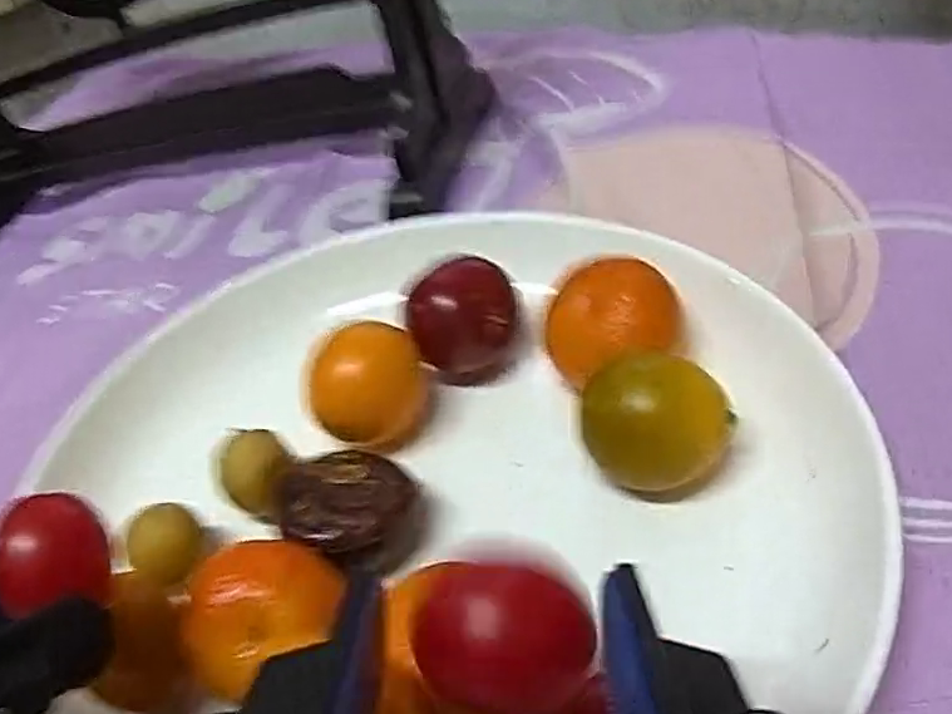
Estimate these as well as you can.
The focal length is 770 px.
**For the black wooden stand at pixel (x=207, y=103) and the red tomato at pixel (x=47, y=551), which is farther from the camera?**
The more distant is the black wooden stand.

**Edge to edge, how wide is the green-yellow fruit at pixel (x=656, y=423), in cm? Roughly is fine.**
It's about 4 cm across.

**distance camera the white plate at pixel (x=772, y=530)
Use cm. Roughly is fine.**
Roughly 20 cm.

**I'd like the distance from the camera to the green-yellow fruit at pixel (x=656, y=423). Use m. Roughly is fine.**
0.20 m, roughly.

